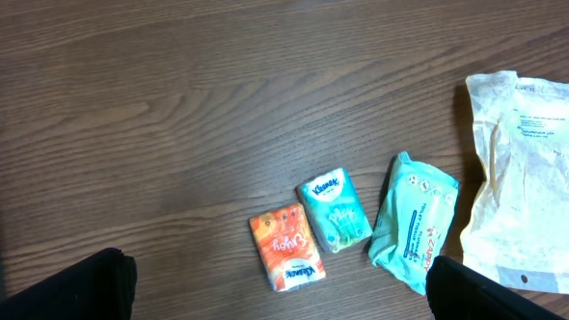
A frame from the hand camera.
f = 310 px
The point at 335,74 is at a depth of 355 millimeters.
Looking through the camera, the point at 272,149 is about 335 millimeters away.
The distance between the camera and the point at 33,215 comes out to 300 millimeters.
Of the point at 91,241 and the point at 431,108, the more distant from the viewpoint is the point at 431,108.
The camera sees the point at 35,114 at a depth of 313 millimeters.
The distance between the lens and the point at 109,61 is 330 millimeters.
